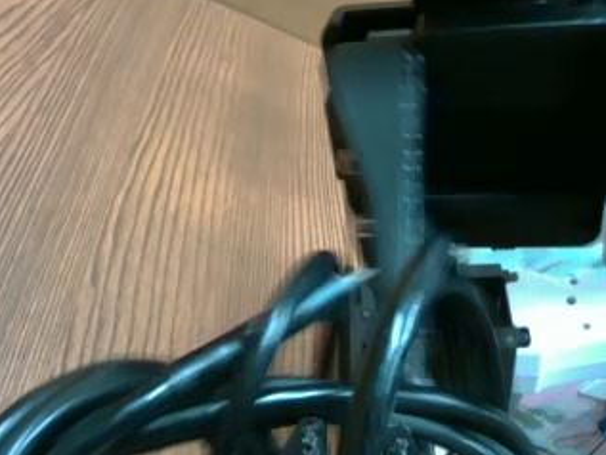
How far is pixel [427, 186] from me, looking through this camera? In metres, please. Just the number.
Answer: 0.176
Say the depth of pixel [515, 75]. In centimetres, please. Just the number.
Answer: 15.0
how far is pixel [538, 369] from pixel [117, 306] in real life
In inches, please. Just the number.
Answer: 11.5
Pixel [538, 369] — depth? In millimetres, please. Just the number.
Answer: 350
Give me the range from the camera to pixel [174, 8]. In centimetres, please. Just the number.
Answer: 75.6
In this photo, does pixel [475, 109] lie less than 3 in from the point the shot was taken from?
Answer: No.
